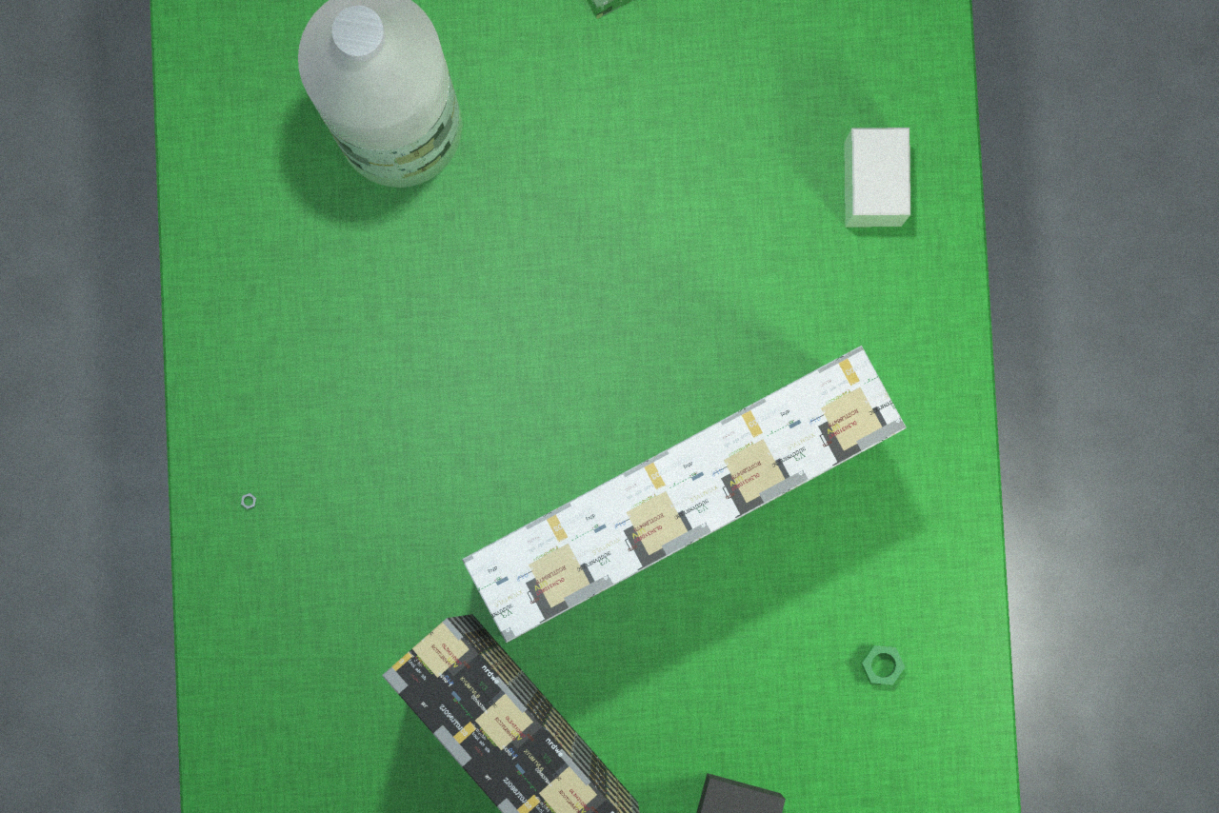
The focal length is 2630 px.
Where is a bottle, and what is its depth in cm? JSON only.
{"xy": [382, 89], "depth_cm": 158.1}
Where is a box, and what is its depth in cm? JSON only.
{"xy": [684, 494], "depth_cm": 162.8}
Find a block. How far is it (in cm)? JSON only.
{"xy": [877, 177], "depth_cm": 178.3}
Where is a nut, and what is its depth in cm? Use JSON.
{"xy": [895, 670], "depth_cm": 180.5}
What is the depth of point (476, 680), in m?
1.526
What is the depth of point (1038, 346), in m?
2.694
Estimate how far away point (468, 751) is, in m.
1.523
